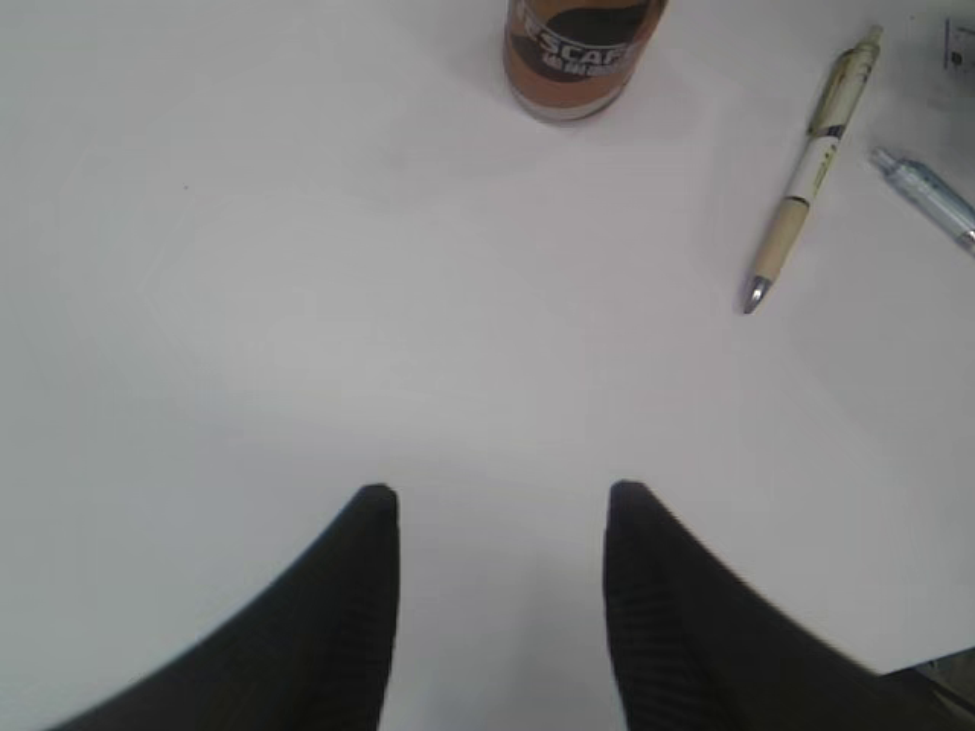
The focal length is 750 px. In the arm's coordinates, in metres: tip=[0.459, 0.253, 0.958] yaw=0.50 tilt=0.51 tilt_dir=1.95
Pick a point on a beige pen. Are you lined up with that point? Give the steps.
Beige pen: at (808, 160)
Where the gripper would land: (463, 478)
Error right in the image ≈ 0.152 m
Error up in the image ≈ 0.141 m
Image right, in the arm's axes = (cos(yaw), sin(yaw)) = (cos(0.50), sin(0.50)) = (0.878, 0.479)
Image up, in the arm's axes = (-sin(yaw), cos(yaw)) = (-0.479, 0.878)
Move = error right × image right + error up × image up = 0.152 × (0.878, 0.479) + 0.141 × (-0.479, 0.878) = (0.066, 0.197) m
New position = tip + move = (0.459, 0.253) + (0.066, 0.197) = (0.525, 0.450) m
Length of the move = √(0.066² + 0.197²) = 0.208 m
Lined up (within 0.02 m)? 0.208 ≥ 0.02, so no
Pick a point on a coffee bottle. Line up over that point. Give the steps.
Coffee bottle: at (579, 52)
Where the gripper would land: (463, 478)
Error right in the image ≈ 0.039 m
Error up in the image ≈ 0.157 m
Image right, in the arm's axes = (cos(yaw), sin(yaw)) = (cos(0.50), sin(0.50)) = (0.878, 0.479)
Image up, in the arm's axes = (-sin(yaw), cos(yaw)) = (-0.479, 0.878)
Move = error right × image right + error up × image up = 0.039 × (0.878, 0.479) + 0.157 × (-0.479, 0.878) = (-0.041, 0.157) m
New position = tip + move = (0.459, 0.253) + (-0.041, 0.157) = (0.418, 0.410) m
Length of the move = √((-0.041)² + 0.157²) = 0.162 m
Already lined up (within 0.02 m)? 0.162 ≥ 0.02, so no
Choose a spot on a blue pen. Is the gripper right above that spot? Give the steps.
Blue pen: at (933, 203)
Where the gripper would land: (463, 478)
Error right in the image ≈ 0.210 m
Error up in the image ≈ 0.124 m
Image right, in the arm's axes = (cos(yaw), sin(yaw)) = (cos(0.50), sin(0.50)) = (0.878, 0.479)
Image up, in the arm's axes = (-sin(yaw), cos(yaw)) = (-0.479, 0.878)
Move = error right × image right + error up × image up = 0.210 × (0.878, 0.479) + 0.124 × (-0.479, 0.878) = (0.125, 0.209) m
New position = tip + move = (0.459, 0.253) + (0.125, 0.209) = (0.584, 0.462) m
Length of the move = √(0.125² + 0.209²) = 0.244 m
Lined up (within 0.02 m)? 0.244 ≥ 0.02, so no
